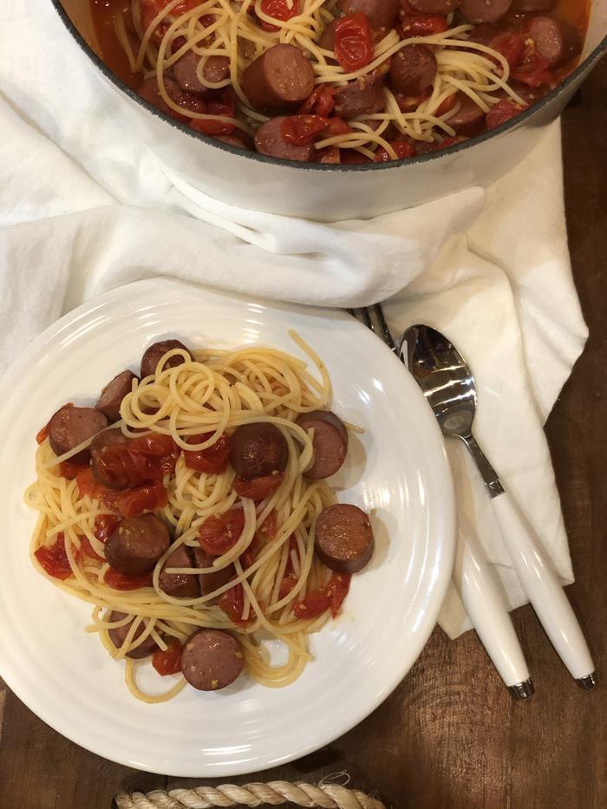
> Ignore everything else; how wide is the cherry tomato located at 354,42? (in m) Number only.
0.017
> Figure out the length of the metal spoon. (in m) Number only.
0.205
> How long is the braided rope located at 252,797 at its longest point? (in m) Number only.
0.134
